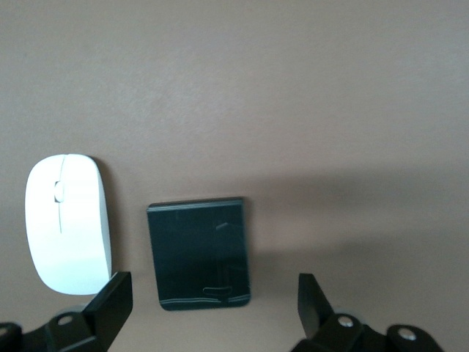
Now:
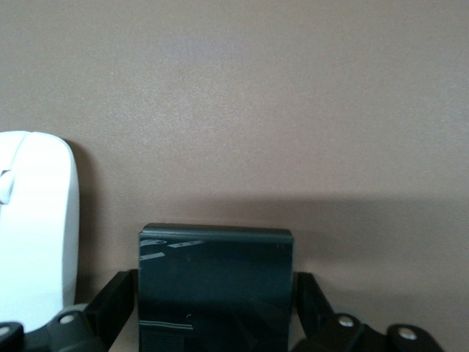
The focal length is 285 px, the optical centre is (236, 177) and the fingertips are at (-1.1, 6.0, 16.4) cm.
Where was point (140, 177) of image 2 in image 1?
[141, 174]
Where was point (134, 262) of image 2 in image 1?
[146, 230]
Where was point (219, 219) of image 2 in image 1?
[201, 195]
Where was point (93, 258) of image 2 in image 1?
[119, 232]
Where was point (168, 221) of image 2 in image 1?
[164, 201]
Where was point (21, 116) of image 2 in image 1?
[56, 143]
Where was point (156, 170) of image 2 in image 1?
[152, 168]
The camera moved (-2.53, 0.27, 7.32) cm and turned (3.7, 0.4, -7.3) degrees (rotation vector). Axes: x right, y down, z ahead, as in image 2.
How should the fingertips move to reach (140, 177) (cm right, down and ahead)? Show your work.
Match in image 1: (141, 174)
Lens distortion: small
Corrected for the turn = (141, 174) rotated by (-3.7, -0.4, 7.3) degrees = (139, 180)
Parallax in y = 180 - 177 = 3 px, too small to triangulate
Estimated depth: about 14.9 cm
Right of the camera = (x - centre x) * depth / focal length = (140 - 236) * 14.9 / 285 = -5.0 cm
Down from the camera = (y - centre y) * depth / focal length = (177 - 177) * 14.9 / 285 = 0.0 cm
Offset = (right, down, depth) - fingertips = (-5.0, 0.0, 14.9) - (-1.1, 6.0, 16.4) = (-3.9, -6.0, -1.5) cm
Between the fingers? no
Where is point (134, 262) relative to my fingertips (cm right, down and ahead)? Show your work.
Match in image 1: (146, 230)
Lens distortion: small
Corrected for the turn = (146, 230) rotated by (-3.7, -0.4, 7.3) degrees = (135, 237)
Parallax in y = 237 - 262 = -25 px
Pixels from centre = 237 - 177 = 60 px
Depth = (focal length * move down - pixels from centre * move ahead) / parallax = (285 * 0.27 - 60 * 7.32) / (-25) = (76.95 - 439.2) / (-25) = -362.25 / (-25) = 14.5 cm
Right of the camera = (x - centre x) * depth / focal length = (134 - 236) * 14.5 / 285 = -5.2 cm
Down from the camera = (y - centre y) * depth / focal length = (262 - 177) * 14.5 / 285 = 4.3 cm
Offset = (right, down, depth) - fingertips = (-5.2, 4.3, 14.5) - (-1.1, 6.0, 16.4) = (-4.1, -1.7, -1.9) cm
Between the fingers? no
